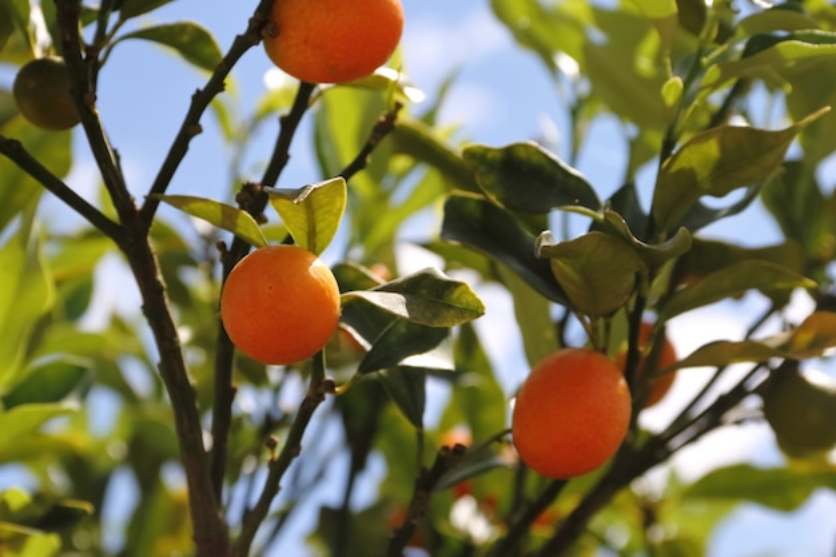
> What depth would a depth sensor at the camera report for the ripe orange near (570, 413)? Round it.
0.45m
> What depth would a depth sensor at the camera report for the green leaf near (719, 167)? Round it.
0.47m
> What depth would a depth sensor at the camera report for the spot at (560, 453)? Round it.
0.45m
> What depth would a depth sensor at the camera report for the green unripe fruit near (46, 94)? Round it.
0.47m
